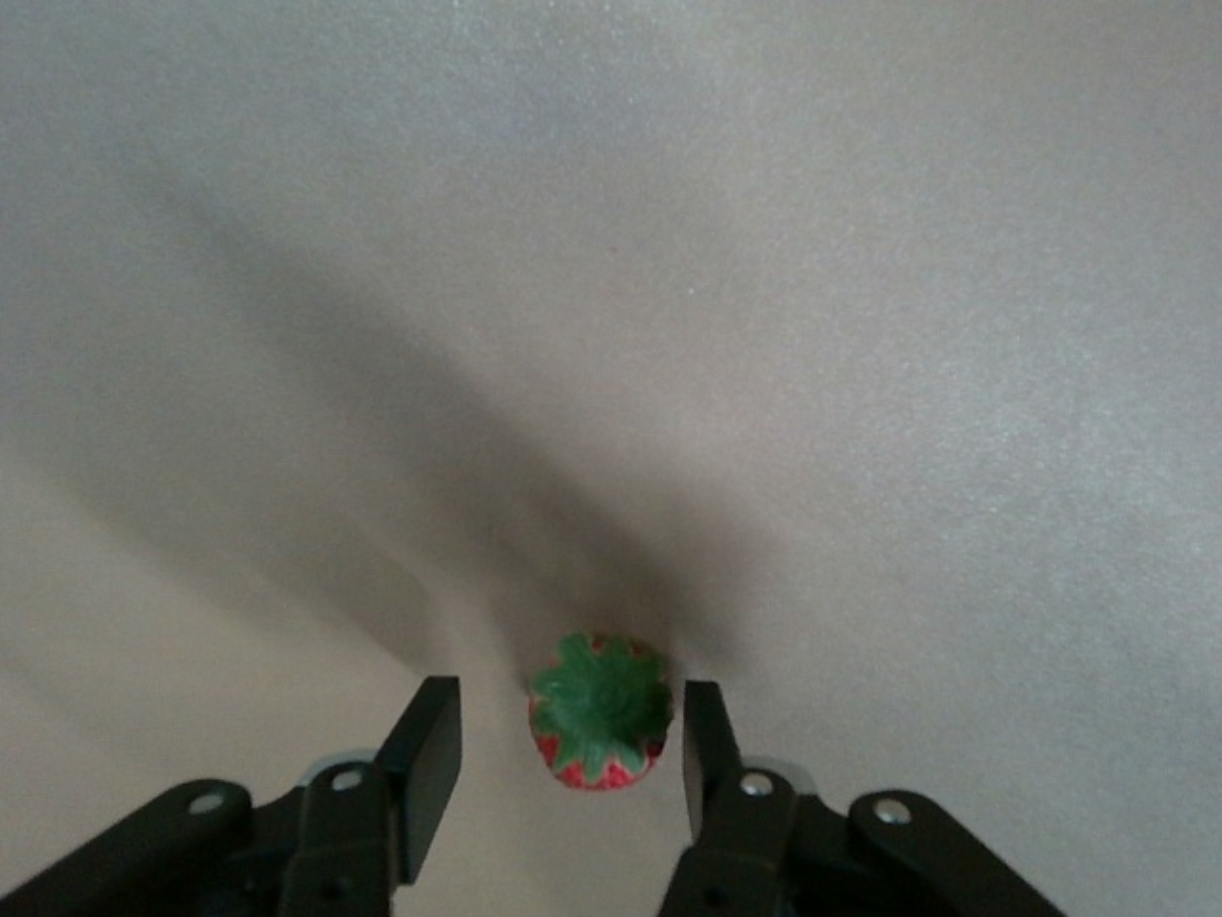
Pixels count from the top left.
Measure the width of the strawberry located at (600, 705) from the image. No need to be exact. Something like 3 centimeters.
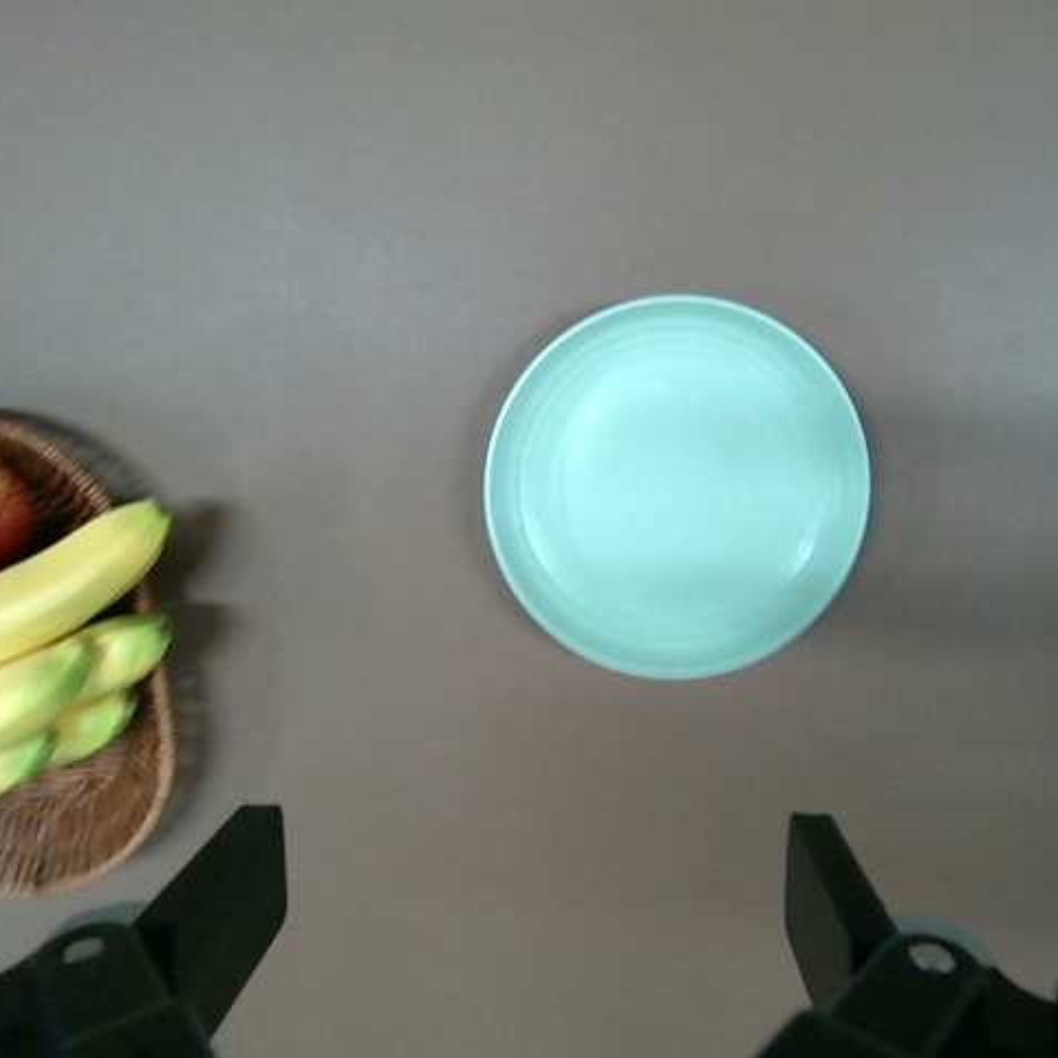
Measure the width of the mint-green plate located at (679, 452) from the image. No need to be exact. Something like 20 centimeters.
